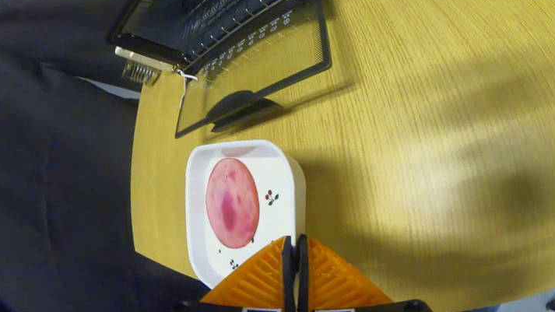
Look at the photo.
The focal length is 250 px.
### Depth reading at the wooden table located at [460, 85], in m? Just the number.
0.139

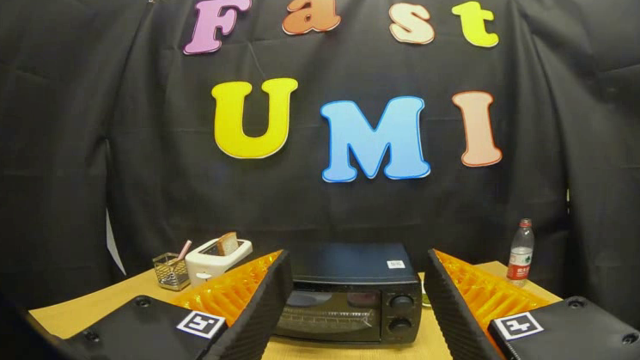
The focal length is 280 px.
### Depth reading at the black toaster oven located at [352, 295], in m? Just the number.
0.405

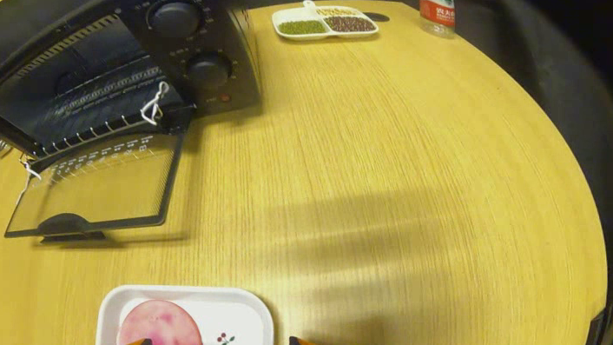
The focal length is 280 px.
### Depth reading at the food located at [164, 340], in m? Just the number.
0.142

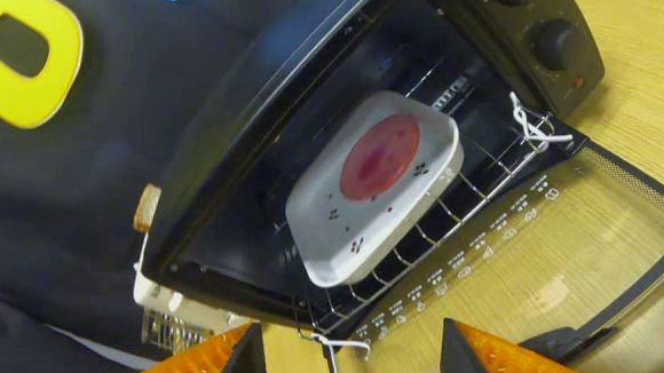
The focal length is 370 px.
### Depth reading at the surface at [352, 268], in m? Just the number.
0.217

